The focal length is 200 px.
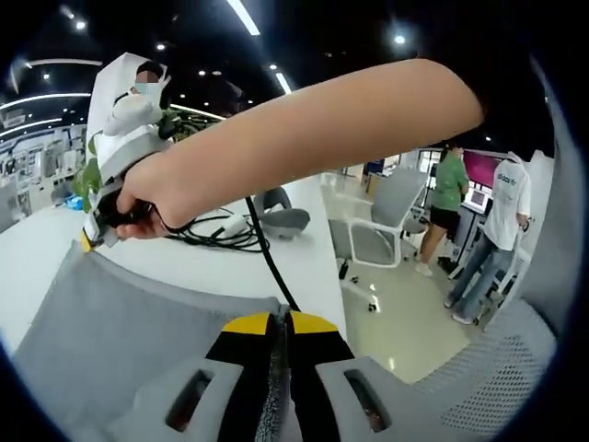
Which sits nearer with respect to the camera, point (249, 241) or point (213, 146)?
point (213, 146)

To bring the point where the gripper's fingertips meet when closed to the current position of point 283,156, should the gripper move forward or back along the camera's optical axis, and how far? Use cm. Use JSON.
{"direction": "back", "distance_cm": 3.1}

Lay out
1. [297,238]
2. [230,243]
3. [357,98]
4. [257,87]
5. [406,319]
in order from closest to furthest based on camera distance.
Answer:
[357,98] → [230,243] → [297,238] → [406,319] → [257,87]

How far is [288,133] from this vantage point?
0.087 meters

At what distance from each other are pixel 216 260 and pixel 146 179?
252 mm

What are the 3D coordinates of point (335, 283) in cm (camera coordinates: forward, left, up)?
(31.8, -8.4, -10.2)

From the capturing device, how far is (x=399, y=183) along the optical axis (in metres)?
1.133

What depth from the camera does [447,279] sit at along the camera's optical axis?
1.681 metres

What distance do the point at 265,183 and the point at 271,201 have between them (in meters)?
0.429

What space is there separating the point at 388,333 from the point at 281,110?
1.444 m

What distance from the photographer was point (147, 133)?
0.390ft

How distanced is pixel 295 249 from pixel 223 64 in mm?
4223

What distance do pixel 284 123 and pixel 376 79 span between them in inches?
2.26

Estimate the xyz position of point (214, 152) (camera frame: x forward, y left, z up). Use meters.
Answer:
(0.094, 0.038, 0.038)

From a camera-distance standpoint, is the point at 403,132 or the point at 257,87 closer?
the point at 403,132

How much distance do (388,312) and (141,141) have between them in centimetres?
163.2

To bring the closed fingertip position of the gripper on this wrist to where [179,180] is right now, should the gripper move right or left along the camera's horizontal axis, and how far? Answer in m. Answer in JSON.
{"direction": "left", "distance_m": 0.062}

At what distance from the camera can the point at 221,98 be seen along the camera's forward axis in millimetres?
1537

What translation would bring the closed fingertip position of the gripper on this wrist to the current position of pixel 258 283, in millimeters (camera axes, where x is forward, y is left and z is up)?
(172, 42, -43)

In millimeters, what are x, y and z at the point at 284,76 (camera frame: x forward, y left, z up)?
(3393, 34, 3229)

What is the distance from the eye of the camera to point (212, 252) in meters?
0.357

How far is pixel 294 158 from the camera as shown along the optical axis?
0.094 meters

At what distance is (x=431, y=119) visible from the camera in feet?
0.245

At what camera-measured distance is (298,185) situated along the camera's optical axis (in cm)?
113.9

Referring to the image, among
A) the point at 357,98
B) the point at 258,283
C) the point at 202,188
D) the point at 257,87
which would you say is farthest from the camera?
the point at 257,87

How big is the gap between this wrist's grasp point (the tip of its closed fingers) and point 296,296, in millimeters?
166

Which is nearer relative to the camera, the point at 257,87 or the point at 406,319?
the point at 406,319
